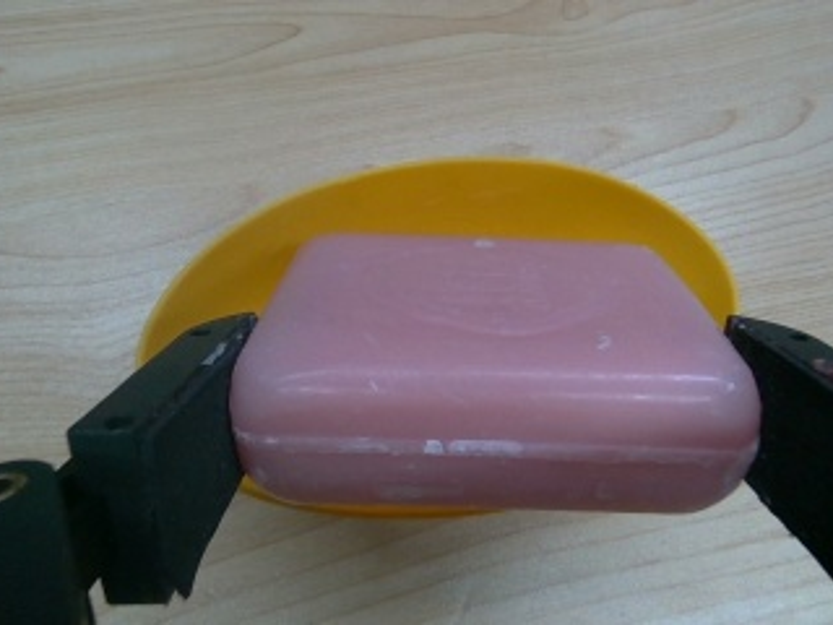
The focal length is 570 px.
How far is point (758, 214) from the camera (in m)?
0.200
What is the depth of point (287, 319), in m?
0.085
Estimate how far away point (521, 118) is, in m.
0.202
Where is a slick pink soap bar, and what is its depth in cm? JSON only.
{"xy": [472, 371], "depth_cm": 7.5}
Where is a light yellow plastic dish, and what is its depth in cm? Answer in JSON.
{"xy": [511, 199], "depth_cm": 13.6}
